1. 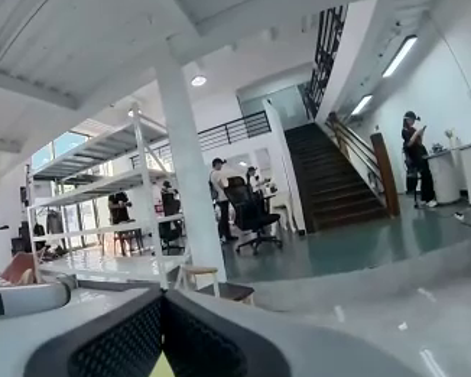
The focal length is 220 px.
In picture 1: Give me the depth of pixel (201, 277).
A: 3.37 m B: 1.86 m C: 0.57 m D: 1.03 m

B

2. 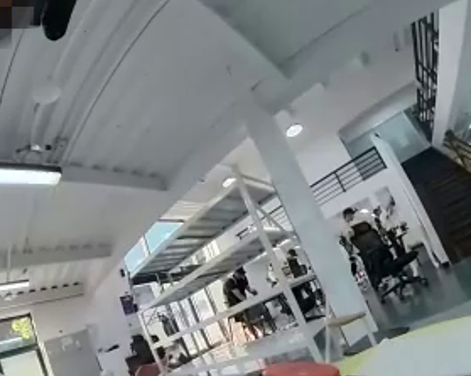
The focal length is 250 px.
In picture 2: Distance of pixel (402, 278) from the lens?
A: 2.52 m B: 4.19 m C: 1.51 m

A

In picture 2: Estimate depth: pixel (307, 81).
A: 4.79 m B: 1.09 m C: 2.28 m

C

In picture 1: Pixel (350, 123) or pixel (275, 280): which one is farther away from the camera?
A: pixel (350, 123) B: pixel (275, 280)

A

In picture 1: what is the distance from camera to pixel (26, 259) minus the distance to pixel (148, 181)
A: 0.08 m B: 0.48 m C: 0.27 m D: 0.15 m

C

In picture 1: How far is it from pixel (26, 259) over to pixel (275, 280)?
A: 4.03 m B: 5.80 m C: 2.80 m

C

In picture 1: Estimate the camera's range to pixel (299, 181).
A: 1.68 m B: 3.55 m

B

